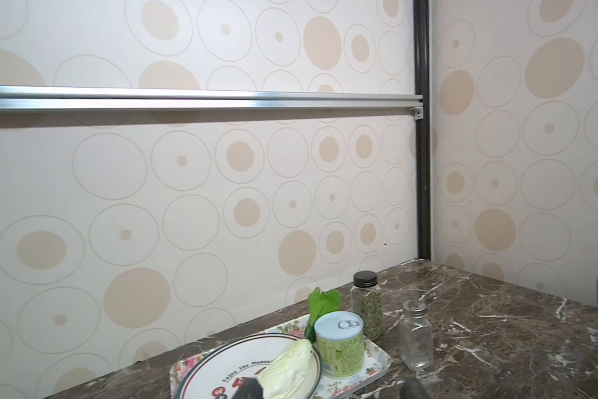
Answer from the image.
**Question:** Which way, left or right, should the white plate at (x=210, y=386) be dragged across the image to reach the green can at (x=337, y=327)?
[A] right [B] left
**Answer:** A

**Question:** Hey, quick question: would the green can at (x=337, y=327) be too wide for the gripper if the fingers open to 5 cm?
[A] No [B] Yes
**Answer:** B

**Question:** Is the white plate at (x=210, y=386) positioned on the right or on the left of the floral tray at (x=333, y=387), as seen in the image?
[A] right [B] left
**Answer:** B

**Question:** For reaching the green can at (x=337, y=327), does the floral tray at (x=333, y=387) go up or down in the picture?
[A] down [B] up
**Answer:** B

